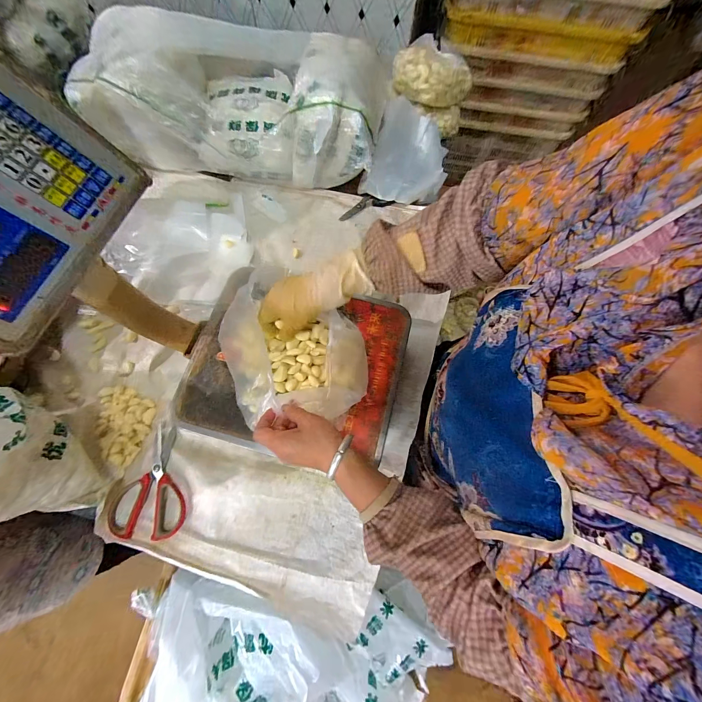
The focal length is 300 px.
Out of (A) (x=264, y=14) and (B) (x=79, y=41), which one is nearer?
(B) (x=79, y=41)

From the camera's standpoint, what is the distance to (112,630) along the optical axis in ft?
4.101

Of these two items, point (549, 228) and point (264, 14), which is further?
point (264, 14)

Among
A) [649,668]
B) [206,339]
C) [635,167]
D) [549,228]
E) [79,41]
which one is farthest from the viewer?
[79,41]

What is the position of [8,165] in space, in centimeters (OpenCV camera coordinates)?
(-30.8, -16.7, 26.9)

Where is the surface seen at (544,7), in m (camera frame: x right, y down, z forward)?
(0.591, -1.050, 0.915)

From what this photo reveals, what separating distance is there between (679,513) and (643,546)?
24mm

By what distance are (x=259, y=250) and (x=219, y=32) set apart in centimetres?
47.4

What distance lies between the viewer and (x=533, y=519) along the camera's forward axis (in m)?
0.201

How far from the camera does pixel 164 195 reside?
27.25 inches

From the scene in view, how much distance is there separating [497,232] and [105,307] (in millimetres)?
511

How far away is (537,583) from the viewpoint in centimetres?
19.0

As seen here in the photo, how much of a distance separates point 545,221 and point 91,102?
0.840 m

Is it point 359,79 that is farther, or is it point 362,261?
point 359,79

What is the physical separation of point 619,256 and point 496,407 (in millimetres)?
134

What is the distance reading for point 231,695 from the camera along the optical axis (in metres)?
0.537

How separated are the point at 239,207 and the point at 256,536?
0.676 meters

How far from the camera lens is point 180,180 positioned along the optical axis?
71.6 cm

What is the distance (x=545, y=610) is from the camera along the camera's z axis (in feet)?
0.579

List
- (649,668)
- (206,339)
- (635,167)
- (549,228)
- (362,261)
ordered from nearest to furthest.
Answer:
(649,668) < (635,167) < (549,228) < (362,261) < (206,339)

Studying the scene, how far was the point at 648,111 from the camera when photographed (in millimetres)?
197

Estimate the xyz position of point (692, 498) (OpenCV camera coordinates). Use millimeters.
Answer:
(167, 72, 147)

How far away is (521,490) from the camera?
8.33 inches
